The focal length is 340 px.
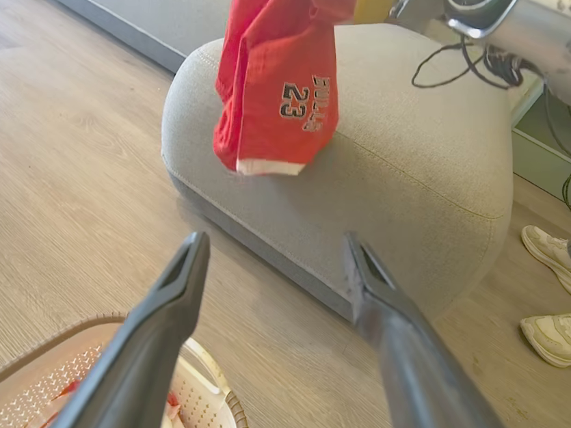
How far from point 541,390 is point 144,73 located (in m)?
1.356

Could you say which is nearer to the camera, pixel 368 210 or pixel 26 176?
pixel 368 210

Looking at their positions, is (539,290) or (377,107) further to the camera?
(539,290)

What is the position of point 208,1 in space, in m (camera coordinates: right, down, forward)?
(-0.211, -0.580, 0.890)

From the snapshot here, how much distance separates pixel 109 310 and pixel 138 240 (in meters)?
0.146

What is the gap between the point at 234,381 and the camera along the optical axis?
0.507m

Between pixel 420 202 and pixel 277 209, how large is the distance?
20.9 cm

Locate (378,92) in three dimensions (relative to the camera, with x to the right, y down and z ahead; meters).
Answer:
(0.140, -0.183, 0.503)

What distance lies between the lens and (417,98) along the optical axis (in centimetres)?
54.6

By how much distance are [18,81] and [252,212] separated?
79.6 cm

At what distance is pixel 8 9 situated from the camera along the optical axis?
111.9 cm

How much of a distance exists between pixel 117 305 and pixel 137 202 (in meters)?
0.235

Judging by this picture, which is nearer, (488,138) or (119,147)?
(488,138)

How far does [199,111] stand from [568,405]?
0.929 metres

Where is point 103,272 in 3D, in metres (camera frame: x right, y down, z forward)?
(-0.305, 0.098, 0.568)

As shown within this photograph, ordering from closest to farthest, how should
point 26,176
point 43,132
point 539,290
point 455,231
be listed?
point 455,231
point 26,176
point 43,132
point 539,290

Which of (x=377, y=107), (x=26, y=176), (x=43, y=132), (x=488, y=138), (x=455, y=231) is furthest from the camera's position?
(x=43, y=132)

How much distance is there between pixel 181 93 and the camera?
52.7cm

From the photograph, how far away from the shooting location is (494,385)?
2.196ft

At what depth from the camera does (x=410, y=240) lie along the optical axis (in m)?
0.443

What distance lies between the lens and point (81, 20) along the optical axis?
1236 mm

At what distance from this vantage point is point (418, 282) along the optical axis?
1.531ft

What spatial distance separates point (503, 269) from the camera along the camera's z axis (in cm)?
95.9
